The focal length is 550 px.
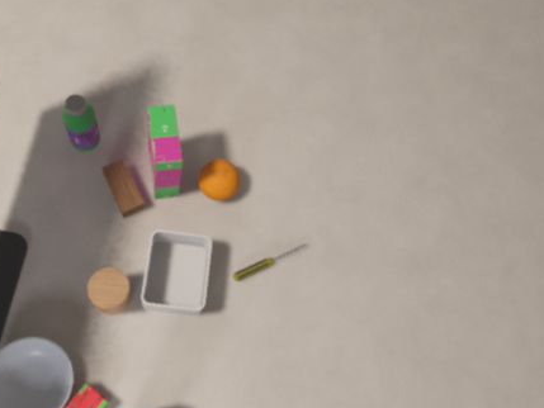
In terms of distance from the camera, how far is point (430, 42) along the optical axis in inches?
44.93

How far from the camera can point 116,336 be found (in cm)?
84.6

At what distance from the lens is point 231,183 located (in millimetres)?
897

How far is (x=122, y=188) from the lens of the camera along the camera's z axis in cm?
88.2

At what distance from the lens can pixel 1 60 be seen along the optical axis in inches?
37.10

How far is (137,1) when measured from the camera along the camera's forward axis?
3.392ft

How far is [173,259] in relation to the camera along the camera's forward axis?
2.940 ft
